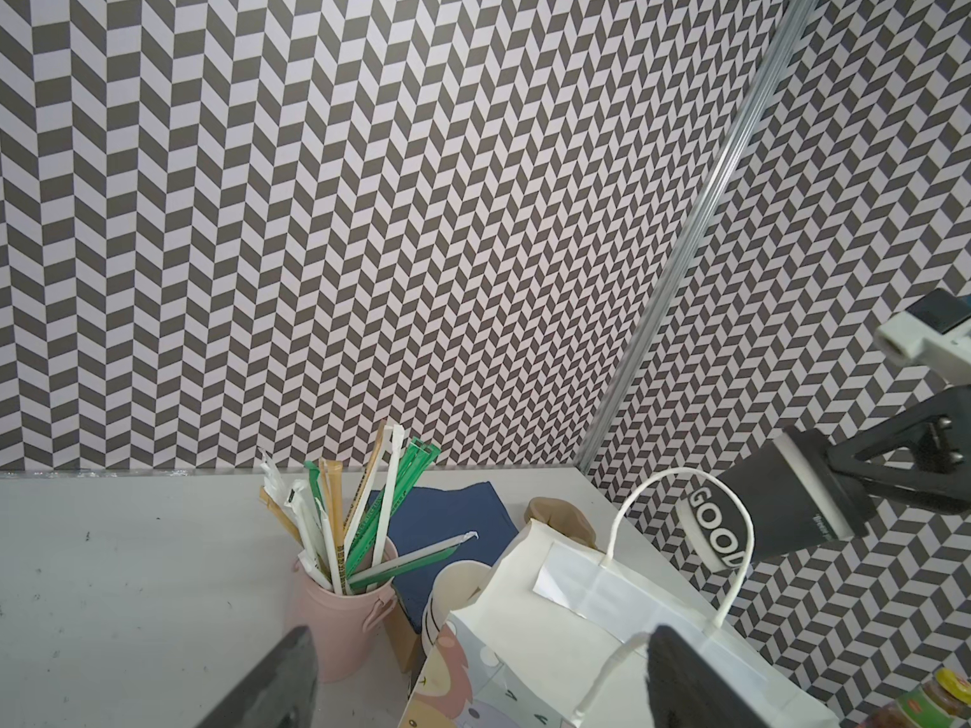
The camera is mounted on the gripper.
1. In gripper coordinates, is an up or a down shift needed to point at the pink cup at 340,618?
It's down in the gripper's frame.
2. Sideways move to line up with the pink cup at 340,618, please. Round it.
Maybe 0.11 m to the left.
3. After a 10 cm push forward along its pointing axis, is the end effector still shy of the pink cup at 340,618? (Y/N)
Y
